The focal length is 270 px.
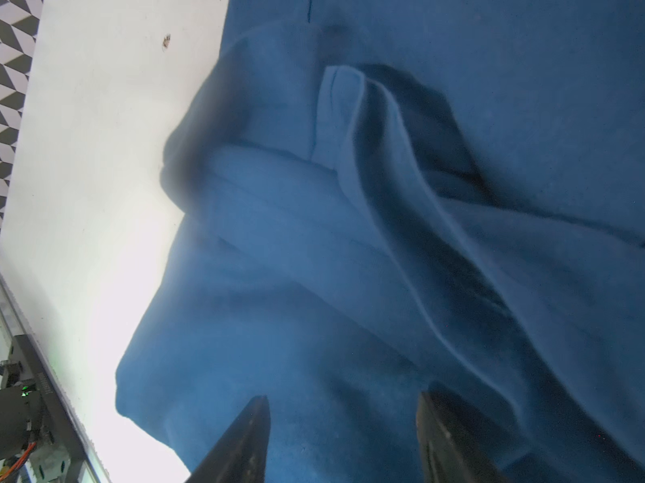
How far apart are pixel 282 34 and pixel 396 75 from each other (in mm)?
51

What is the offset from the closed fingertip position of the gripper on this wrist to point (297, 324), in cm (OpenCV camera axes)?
(-1.3, -2.0, 2.2)

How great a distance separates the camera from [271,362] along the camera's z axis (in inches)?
4.63

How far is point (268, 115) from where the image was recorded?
4.95 inches

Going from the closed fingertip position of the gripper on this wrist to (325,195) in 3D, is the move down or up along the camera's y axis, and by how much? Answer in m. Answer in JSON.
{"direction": "up", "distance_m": 0.070}

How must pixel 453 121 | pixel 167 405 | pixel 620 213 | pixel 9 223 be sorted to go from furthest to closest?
1. pixel 9 223
2. pixel 167 405
3. pixel 453 121
4. pixel 620 213

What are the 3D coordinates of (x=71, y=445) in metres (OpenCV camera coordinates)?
(-0.228, 0.172, 0.233)

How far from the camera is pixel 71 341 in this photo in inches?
9.91

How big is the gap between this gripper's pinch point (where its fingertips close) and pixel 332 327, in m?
0.027

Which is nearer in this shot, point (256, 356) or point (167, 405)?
point (256, 356)

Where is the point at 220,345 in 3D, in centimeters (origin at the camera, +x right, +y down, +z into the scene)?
(-5.0, 4.8, 13.0)

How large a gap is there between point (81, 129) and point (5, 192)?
0.283 m

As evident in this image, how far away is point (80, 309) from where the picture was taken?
248mm

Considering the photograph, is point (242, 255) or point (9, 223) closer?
point (242, 255)

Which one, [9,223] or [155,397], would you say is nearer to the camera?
[155,397]

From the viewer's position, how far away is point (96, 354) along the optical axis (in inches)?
9.05

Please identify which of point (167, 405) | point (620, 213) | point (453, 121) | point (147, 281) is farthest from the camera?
point (147, 281)

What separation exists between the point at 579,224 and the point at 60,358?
0.398 metres

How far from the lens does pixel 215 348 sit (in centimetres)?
13.1

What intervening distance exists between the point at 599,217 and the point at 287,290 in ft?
0.337

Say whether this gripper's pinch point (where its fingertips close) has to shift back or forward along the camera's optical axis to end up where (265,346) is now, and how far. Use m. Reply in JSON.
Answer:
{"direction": "forward", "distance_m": 0.026}

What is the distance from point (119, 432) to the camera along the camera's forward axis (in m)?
0.207

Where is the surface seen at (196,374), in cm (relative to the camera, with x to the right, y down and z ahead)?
(-6.5, 6.4, 13.5)

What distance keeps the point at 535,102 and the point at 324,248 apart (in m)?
0.076

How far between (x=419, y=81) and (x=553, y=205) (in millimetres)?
56

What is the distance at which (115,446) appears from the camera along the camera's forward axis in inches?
8.20

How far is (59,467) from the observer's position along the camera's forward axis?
9.35 inches
